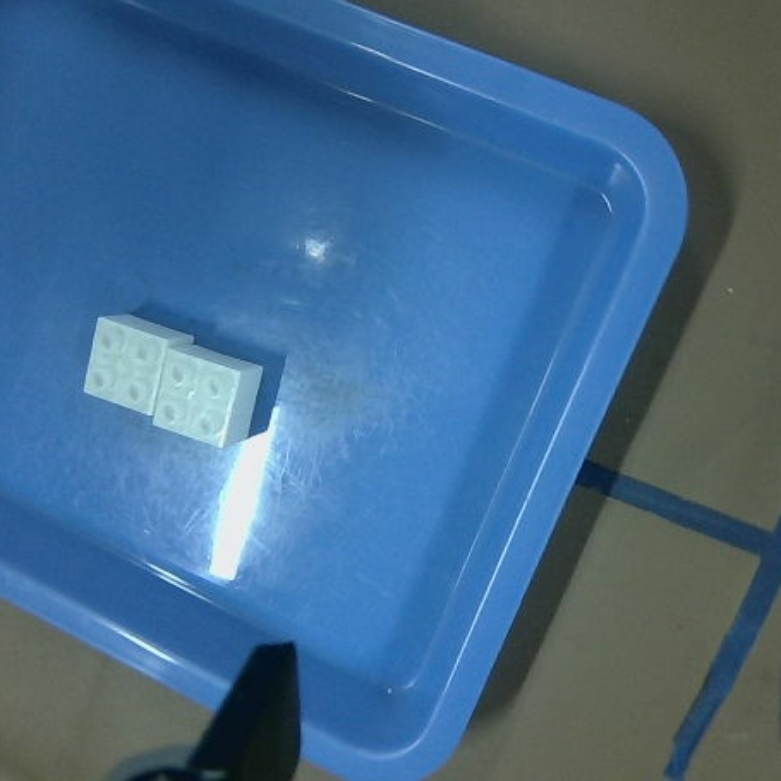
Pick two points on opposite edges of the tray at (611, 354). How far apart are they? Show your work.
Physical size ≈ 26.6 cm
Opposite edges: (94, 646), (342, 0)
Apparent size = sqrt((342 - 94)^2 + (646 - 0)^2) = 692 px
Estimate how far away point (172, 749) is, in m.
0.35
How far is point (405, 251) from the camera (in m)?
0.31
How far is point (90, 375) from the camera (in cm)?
31.9
